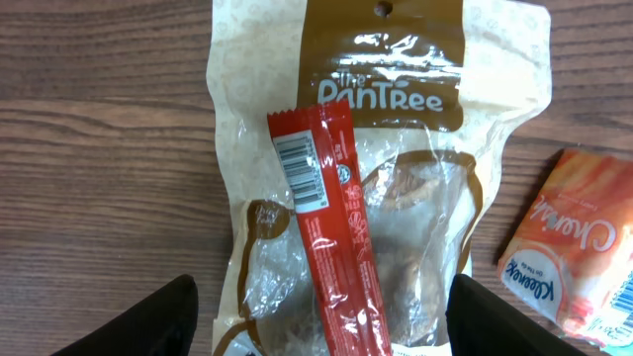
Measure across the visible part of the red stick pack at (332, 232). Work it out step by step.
Physical size ~ 2.8 cm
Edges: (303, 238), (367, 227)
Apparent size = sqrt((367 - 303)**2 + (238 - 227)**2) = 65 px
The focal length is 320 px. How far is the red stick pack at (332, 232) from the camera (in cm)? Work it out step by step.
Distance = focal length * physical size / apparent size = 320 * 2.8 / 65 = 13.8 cm
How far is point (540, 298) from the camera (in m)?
0.14
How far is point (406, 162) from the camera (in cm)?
13.7
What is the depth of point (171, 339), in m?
0.08
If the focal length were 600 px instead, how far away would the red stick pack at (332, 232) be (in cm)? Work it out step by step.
Distance = focal length * physical size / apparent size = 600 * 2.8 / 65 = 25.8 cm
